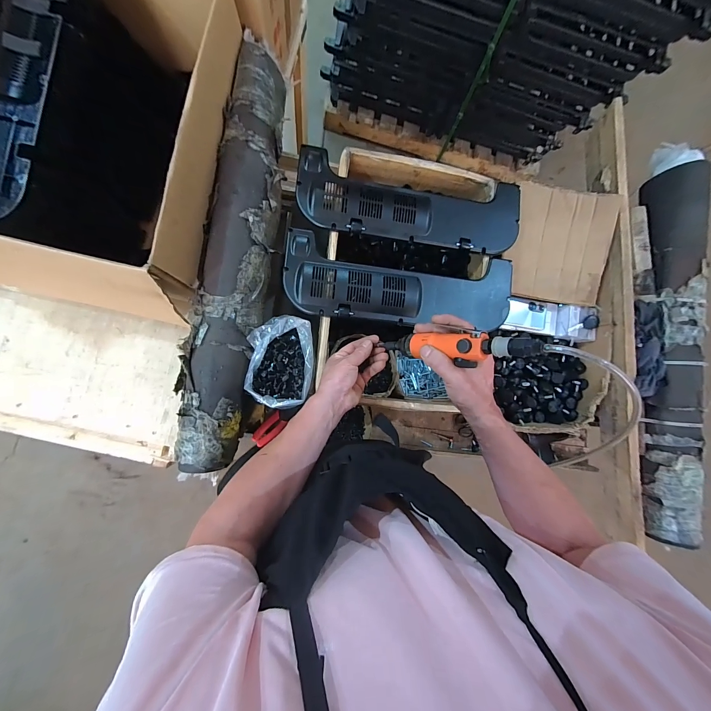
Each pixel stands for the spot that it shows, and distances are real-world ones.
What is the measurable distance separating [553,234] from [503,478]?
62.1 cm

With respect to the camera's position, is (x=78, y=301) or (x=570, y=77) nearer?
(x=78, y=301)

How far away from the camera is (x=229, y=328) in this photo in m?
0.583

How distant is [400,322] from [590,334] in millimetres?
520

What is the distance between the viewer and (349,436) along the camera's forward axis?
782 millimetres

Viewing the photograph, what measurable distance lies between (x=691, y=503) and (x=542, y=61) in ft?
6.174

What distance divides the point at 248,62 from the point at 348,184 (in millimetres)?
304

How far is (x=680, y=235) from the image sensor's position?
74.6 centimetres

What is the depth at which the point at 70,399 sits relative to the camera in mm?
717

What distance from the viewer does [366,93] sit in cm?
144.2

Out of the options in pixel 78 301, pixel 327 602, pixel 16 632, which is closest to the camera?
pixel 327 602

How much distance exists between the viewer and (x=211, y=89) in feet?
1.809

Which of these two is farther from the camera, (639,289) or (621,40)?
(621,40)

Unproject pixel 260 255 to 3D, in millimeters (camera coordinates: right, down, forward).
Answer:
(-186, -195, 600)

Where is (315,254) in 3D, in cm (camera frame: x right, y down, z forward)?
(-7.9, -19.9, 60.7)

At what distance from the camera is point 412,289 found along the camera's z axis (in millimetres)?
626

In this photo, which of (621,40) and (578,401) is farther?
(621,40)

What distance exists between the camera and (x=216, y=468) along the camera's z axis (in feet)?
1.940

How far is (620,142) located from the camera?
0.745 m

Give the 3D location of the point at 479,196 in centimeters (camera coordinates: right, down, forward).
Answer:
(28.2, -36.0, 69.9)

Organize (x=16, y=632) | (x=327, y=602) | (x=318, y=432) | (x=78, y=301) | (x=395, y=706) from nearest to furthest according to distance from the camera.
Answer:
(x=395, y=706) < (x=327, y=602) < (x=318, y=432) < (x=78, y=301) < (x=16, y=632)

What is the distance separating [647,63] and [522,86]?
23.65 inches

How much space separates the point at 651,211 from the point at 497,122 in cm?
114.2
